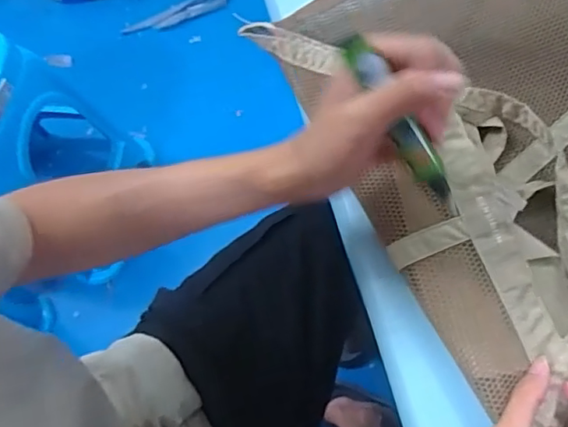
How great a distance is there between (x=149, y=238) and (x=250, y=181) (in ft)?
0.352

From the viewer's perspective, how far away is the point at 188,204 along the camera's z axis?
38.6 centimetres

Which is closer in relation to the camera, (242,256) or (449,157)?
(449,157)

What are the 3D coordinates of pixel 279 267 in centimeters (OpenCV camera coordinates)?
(-0.3, 6.3, 62.4)

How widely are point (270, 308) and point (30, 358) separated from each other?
0.259 m

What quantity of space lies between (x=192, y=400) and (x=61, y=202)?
0.244 metres

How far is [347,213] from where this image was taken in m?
0.439

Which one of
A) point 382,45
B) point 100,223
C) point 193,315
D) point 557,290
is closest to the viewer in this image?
point 382,45

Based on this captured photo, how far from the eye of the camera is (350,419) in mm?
949

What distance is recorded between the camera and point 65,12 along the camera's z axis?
171.3 cm

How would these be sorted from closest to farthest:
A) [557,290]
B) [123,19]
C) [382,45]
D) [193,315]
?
[382,45] < [557,290] < [193,315] < [123,19]

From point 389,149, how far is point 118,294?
1.065 meters

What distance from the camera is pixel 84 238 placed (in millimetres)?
415

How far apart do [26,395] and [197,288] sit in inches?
8.78

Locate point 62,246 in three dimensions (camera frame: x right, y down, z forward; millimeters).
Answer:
(-160, 24, 419)

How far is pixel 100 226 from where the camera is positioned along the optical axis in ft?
1.340

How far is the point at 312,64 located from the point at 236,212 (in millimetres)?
151

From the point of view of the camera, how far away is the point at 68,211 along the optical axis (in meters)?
0.423

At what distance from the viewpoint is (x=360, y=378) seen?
3.617ft

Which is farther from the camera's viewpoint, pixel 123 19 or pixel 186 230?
pixel 123 19

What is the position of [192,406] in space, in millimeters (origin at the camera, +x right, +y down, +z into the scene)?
(-88, 192, 548)

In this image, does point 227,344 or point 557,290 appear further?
point 227,344

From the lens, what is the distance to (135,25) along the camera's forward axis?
1.602m
